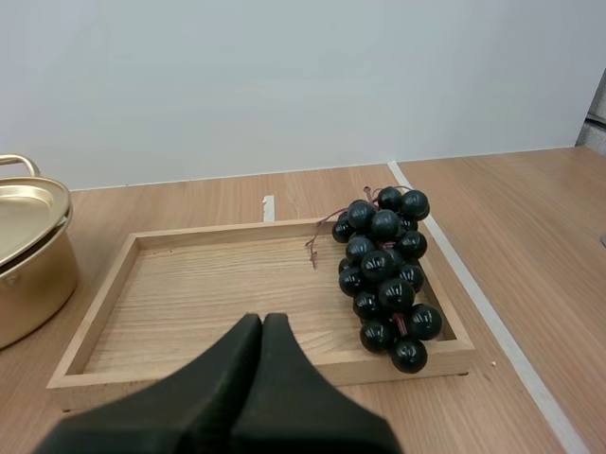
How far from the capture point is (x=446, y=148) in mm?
486

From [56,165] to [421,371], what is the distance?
477 millimetres

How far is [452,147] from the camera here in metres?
0.49

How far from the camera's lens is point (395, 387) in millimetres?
227

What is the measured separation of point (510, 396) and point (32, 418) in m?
0.29

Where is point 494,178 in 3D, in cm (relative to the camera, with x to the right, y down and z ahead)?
(23.0, -6.4, 44.3)

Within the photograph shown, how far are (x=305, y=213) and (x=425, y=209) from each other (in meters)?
0.15

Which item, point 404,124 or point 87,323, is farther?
point 404,124

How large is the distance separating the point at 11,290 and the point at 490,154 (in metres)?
0.54

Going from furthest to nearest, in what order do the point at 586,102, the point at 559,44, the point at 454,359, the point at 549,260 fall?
1. the point at 586,102
2. the point at 559,44
3. the point at 549,260
4. the point at 454,359

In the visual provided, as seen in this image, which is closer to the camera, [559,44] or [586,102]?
[559,44]

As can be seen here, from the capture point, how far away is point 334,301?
28.2 centimetres

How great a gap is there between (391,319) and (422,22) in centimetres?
34.0

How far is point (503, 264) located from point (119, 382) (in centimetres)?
30.6

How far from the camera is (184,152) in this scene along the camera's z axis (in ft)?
1.50

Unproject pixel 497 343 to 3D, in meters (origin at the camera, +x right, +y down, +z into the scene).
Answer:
(0.132, 0.078, 0.250)

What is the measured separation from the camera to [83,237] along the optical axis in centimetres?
38.7

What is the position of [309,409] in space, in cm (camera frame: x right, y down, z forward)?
(0.1, 2.8, 5.7)

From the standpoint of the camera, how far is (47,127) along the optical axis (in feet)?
1.39

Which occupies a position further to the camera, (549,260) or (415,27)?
(415,27)

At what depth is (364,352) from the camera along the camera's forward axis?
0.22 m

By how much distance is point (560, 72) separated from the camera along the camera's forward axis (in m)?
0.44

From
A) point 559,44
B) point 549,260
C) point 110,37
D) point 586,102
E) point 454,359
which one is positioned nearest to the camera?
point 454,359
